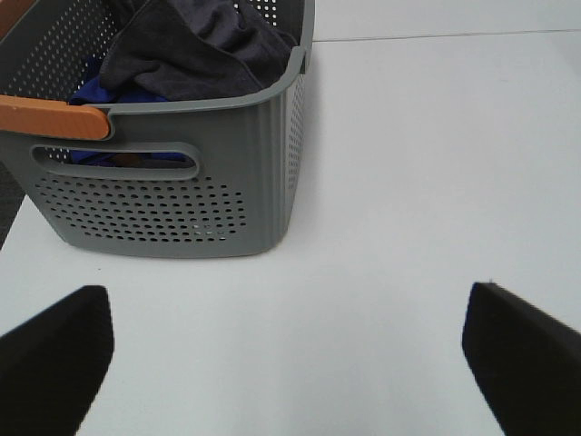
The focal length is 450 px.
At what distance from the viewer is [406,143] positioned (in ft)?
1.778

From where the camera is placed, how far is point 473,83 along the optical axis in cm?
62.1

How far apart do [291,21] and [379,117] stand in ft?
0.553

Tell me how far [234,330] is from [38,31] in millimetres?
340

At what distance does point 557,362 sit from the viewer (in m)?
0.085

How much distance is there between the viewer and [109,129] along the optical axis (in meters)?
0.292

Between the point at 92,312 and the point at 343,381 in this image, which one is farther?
the point at 343,381

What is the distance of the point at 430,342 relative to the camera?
0.375 meters

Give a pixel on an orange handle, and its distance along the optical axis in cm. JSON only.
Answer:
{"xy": [55, 119], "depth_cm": 28.9}

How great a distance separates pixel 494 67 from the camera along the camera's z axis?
0.645 meters

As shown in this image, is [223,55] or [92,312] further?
[223,55]

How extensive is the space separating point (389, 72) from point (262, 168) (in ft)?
1.236

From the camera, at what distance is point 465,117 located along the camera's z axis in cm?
57.1

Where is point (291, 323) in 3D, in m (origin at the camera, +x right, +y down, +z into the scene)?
(0.003, 0.109, 0.389)

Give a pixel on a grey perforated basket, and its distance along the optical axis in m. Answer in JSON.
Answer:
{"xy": [182, 199], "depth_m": 0.359}

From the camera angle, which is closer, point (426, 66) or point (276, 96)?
point (276, 96)

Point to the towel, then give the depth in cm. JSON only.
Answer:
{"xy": [195, 45], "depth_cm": 46.8}

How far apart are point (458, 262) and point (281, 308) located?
174 millimetres

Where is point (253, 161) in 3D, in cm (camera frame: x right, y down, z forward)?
(-2.6, -2.8, 33.3)

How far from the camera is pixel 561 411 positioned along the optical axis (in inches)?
3.31

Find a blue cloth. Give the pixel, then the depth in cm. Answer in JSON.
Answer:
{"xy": [96, 92], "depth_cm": 49.9}
